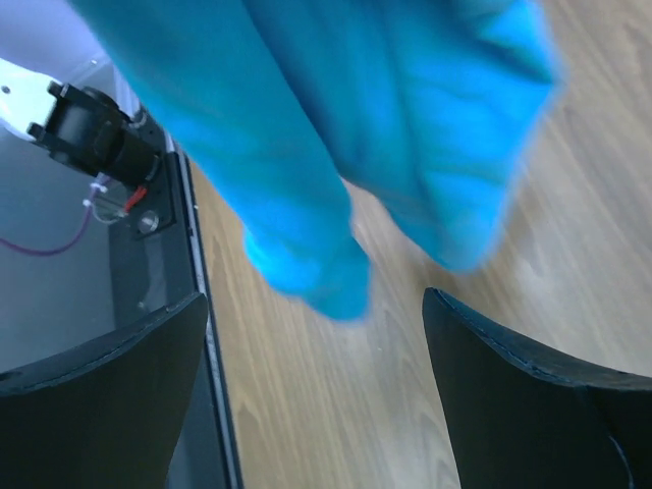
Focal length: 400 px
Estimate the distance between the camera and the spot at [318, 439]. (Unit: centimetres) 36.0
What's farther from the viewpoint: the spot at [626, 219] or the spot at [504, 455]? spot at [626, 219]
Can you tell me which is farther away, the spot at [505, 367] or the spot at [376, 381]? spot at [376, 381]
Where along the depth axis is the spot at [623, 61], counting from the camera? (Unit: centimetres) 33.9
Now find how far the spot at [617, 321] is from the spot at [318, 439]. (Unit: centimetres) 26.1
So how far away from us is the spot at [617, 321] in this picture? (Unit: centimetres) 29.4
